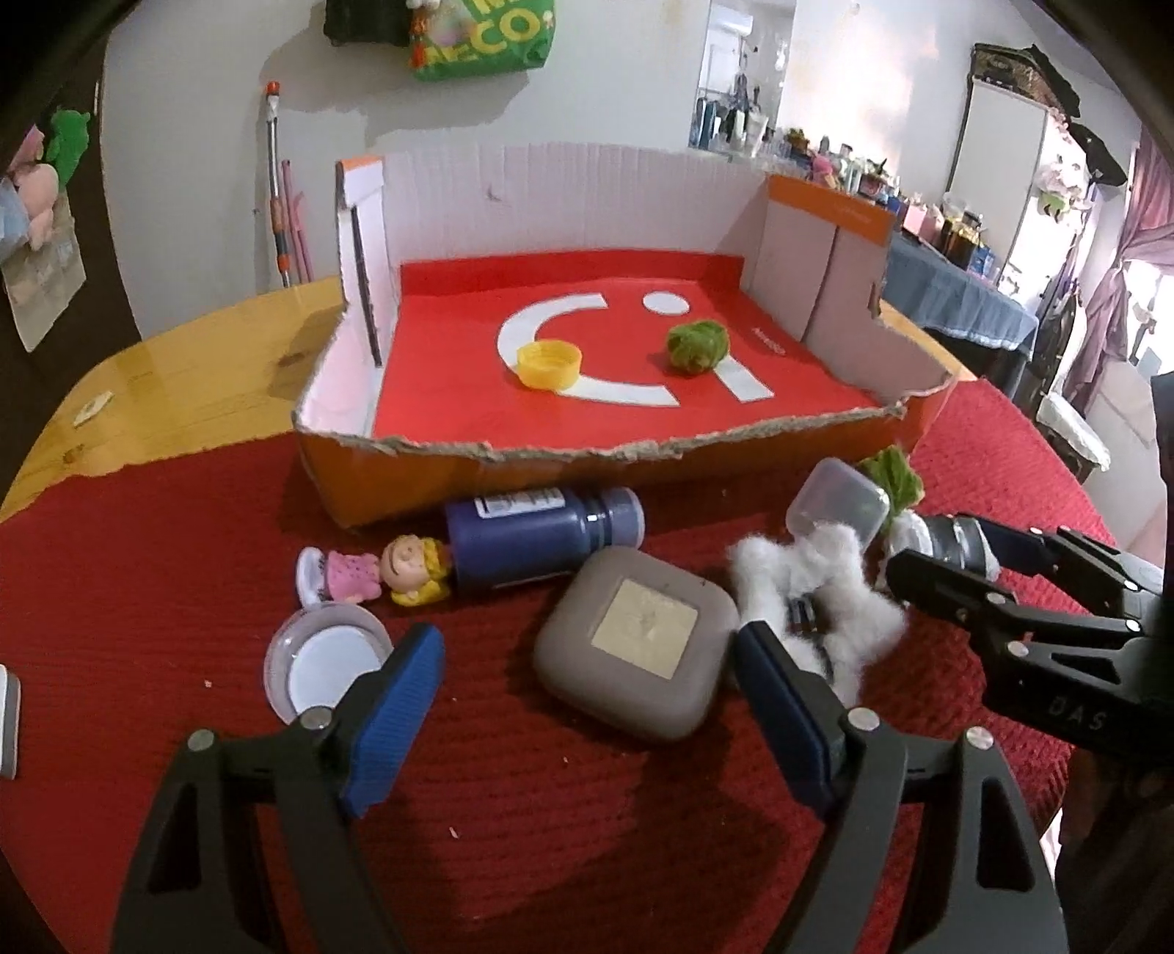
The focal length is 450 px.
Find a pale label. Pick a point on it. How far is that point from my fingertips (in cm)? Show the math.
Where the fingertips would meet: pixel (587, 626), depth ≈ 13.1 cm
Pale label: pixel (638, 652), depth ≈ 10.8 cm
Forward = object depth − fingertip depth = 10.8 − 13.1 = -2.3 cm
Right of the fingertips ≈ 1.3 cm
Down from the fingertips ≈ 0.1 cm
Total distance = √(forward² + right² + down²) = √((-2.3)² + 1.3² + 0.1²) = 2.6 cm
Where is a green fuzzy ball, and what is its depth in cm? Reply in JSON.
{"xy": [698, 344], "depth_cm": 21.0}
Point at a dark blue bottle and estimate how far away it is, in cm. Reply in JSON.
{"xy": [543, 535], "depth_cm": 12.5}
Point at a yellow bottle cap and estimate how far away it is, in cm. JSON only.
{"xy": [549, 364], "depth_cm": 20.6}
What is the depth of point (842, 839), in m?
0.042
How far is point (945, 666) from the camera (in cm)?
12.2
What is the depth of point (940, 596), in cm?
11.6
